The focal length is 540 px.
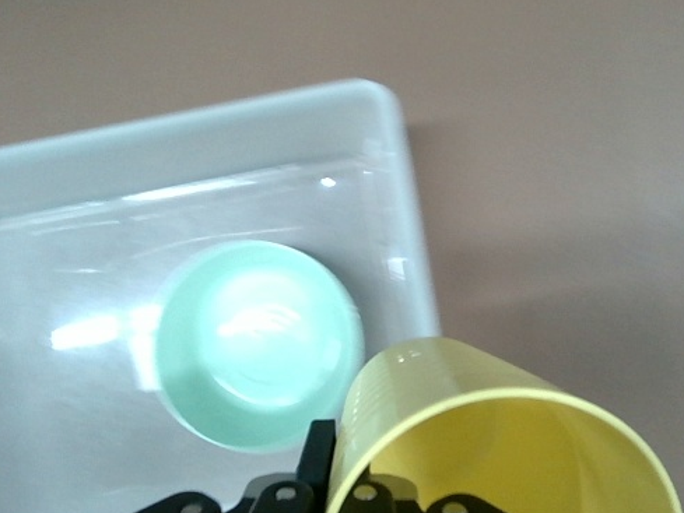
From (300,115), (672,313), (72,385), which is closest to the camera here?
(300,115)

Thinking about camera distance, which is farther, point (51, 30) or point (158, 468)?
point (51, 30)

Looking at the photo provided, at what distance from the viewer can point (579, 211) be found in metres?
0.343

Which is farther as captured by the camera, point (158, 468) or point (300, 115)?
point (158, 468)

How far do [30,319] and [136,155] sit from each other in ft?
0.481

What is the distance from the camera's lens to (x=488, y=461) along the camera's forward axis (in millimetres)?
187

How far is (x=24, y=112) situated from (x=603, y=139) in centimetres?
38.3

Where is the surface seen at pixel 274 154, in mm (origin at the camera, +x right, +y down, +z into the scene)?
(-40, -62, 335)

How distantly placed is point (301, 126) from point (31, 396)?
249mm

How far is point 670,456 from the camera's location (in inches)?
12.93

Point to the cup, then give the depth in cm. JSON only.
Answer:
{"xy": [522, 488], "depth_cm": 17.5}

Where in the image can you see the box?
[389,153]

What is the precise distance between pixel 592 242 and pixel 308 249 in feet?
0.602

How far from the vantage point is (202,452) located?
349 millimetres

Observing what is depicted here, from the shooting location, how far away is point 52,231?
364 millimetres

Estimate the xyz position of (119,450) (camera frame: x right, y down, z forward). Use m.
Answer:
(-0.143, 0.125, 0.352)

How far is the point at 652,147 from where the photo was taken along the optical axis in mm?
343

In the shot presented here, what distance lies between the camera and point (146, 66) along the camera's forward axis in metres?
0.369

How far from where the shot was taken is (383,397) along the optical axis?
0.135m
